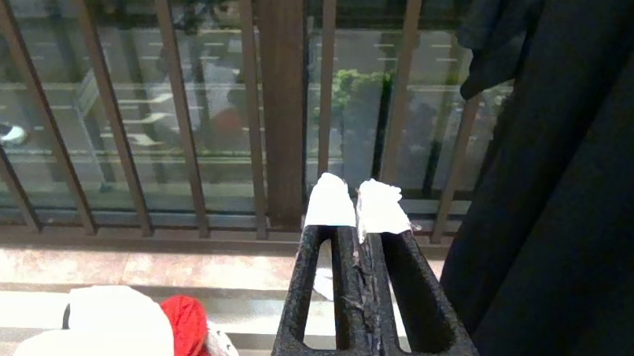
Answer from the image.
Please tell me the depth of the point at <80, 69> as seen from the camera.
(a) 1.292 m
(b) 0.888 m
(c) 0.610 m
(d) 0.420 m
(b) 0.888 m
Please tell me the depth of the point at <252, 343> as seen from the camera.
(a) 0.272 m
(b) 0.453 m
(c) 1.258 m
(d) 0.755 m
(c) 1.258 m
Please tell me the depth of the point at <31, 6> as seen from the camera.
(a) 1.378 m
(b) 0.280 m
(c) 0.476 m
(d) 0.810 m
(d) 0.810 m
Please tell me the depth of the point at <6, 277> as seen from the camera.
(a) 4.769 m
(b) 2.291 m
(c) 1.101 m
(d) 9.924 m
(c) 1.101 m
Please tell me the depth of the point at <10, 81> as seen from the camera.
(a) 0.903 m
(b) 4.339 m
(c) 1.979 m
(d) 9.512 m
(a) 0.903 m
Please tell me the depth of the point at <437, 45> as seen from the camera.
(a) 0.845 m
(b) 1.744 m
(a) 0.845 m
